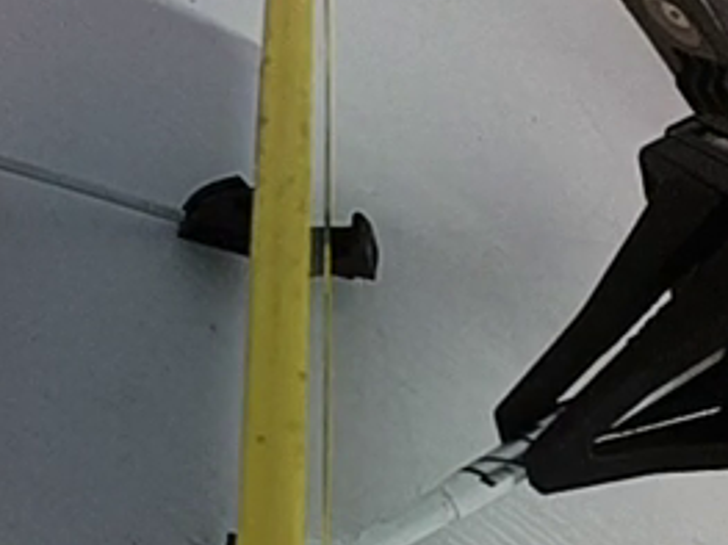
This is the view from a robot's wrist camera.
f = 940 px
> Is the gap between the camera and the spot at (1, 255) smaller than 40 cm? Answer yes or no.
yes
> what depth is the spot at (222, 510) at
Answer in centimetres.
That's 29.5 cm.
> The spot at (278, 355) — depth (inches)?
It's roughly 3.2 in from the lens.
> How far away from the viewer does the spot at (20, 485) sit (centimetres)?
26.8 cm from the camera.
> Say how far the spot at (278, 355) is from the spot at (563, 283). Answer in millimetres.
I'd say 345 mm.
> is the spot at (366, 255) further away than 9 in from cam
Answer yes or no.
yes
